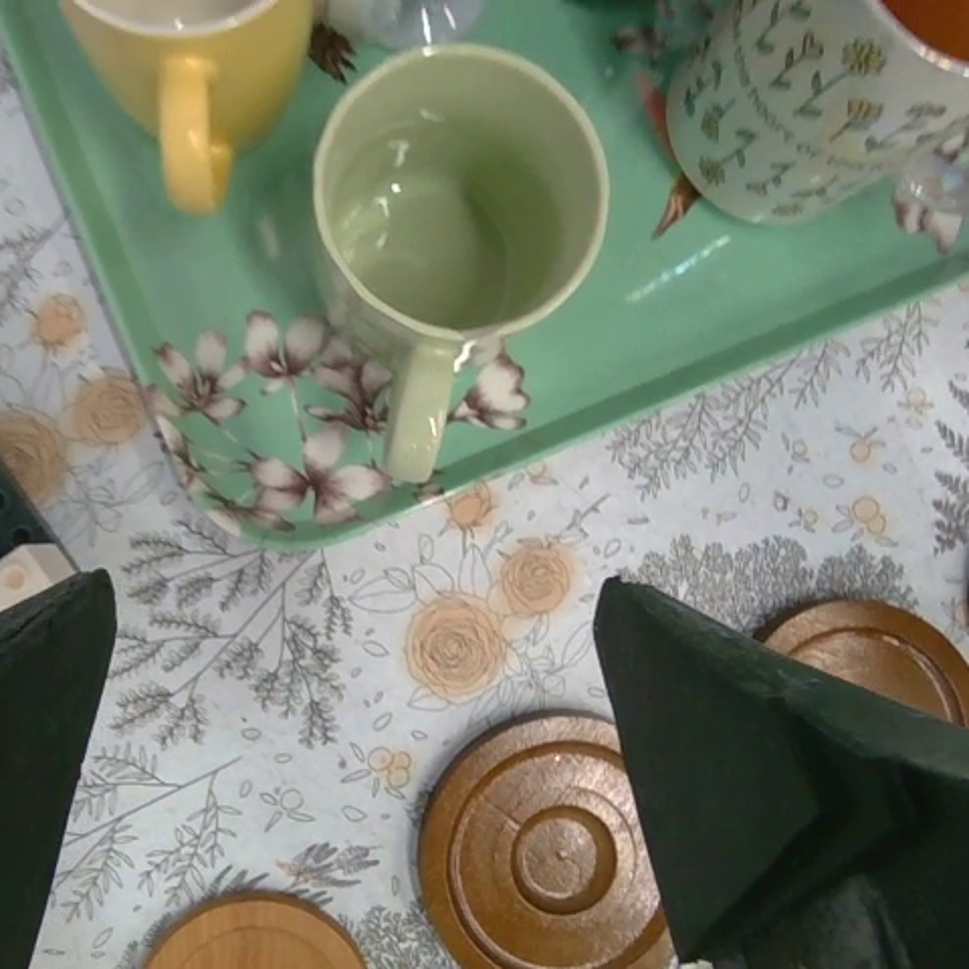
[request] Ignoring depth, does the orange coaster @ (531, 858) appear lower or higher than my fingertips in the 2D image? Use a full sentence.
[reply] In the 2D image, the orange coaster @ (531, 858) appears lower than the fingertips.
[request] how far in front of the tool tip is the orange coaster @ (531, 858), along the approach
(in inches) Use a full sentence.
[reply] In the pointing direction, the distance still to close between the jaws and the orange coaster @ (531, 858) is 0.9in.
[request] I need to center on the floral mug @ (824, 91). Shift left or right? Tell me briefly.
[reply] The floral mug @ (824, 91) is positioned to the gripper's right.
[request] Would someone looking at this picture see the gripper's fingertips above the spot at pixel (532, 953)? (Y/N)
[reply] Y.
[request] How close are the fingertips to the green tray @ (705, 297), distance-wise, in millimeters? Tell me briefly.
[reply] Straight-line range from the fingertips to the green tray @ (705, 297): 261mm.
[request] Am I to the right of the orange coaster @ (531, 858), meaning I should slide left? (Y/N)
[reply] N
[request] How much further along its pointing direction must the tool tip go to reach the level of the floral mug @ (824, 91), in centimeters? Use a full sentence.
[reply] Along the gripper's pointing direction, the floral mug @ (824, 91) lies ahead of the fingertips by 18.3cm.
